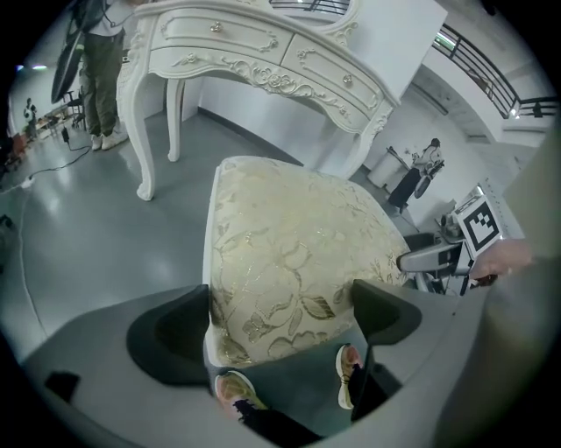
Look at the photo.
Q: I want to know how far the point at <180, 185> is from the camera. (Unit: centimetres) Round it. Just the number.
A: 61
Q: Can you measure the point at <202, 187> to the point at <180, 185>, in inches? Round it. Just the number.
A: 5
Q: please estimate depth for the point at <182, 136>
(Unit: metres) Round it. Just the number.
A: 0.94
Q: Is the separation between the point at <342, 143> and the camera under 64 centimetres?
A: No
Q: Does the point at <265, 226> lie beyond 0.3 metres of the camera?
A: No
